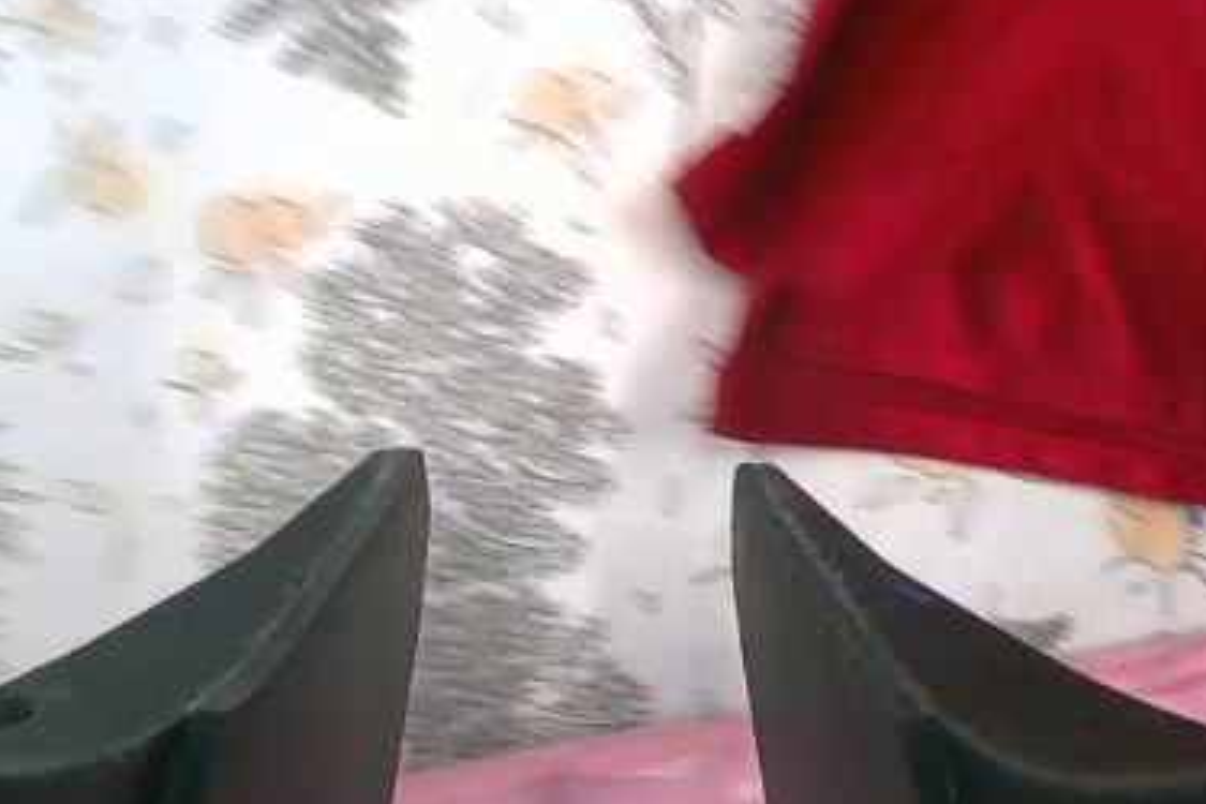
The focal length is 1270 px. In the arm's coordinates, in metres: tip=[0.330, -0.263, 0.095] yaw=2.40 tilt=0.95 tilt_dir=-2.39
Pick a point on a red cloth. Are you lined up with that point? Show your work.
Red cloth: pixel (1194, 165)
Where the gripper would land if lowered straight down: (537, 466)
Gap right in the image ≈ 0.123 m
Gap up in the image ≈ 0.055 m
Image right, in the arm's axes = (cos(yaw), sin(yaw)) = (cos(2.40), sin(2.40)) = (-0.737, 0.675)
Image up, in the arm's axes = (-sin(yaw), cos(yaw)) = (-0.675, -0.737)
Move = gap right · image right + gap up · image up = 0.123 · (-0.737, 0.675) + 0.055 · (-0.675, -0.737) = (-0.128, 0.042) m
New position = tip + move = (0.330, -0.263) + (-0.128, 0.042) = (0.202, -0.221) m
Distance to move = √((-0.128)² + 0.042²) = 0.135 m
Lined up (within 0.02 m)? 0.135 ≥ 0.02, so no
